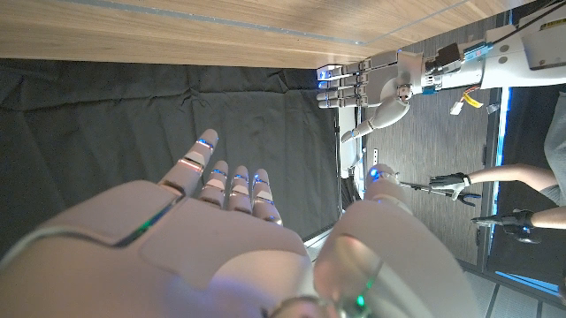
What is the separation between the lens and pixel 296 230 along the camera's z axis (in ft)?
3.52

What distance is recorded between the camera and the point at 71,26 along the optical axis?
326 mm

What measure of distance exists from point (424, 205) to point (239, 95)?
183.9cm

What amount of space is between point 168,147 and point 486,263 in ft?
7.28

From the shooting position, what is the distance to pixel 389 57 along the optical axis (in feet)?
0.94

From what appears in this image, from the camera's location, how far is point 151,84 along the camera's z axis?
1.982 feet

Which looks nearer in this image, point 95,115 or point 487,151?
point 95,115

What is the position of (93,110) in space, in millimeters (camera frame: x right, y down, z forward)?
(-515, -136, 544)

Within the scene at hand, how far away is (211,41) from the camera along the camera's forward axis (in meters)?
0.45

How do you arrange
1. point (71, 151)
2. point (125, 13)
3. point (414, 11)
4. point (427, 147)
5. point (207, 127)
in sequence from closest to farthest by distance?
point (125, 13) < point (414, 11) < point (71, 151) < point (207, 127) < point (427, 147)

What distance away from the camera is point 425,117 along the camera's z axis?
5.713 ft

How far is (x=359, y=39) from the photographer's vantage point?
0.57m

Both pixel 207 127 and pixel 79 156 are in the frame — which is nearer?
pixel 79 156

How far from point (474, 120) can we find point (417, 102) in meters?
0.41

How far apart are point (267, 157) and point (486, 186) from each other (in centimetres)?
164.2

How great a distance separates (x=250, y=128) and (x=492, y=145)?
5.860ft

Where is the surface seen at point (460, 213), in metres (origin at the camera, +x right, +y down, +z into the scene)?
(1.428, 0.361, 1.548)

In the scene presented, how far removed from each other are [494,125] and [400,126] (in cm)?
63.1

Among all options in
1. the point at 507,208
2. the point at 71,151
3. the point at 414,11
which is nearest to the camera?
the point at 414,11

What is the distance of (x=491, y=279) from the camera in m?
1.41

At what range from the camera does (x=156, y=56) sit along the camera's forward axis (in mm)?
492

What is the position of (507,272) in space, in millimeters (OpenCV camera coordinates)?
(1629, 718, 1405)

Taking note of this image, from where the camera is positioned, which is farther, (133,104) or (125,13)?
(133,104)
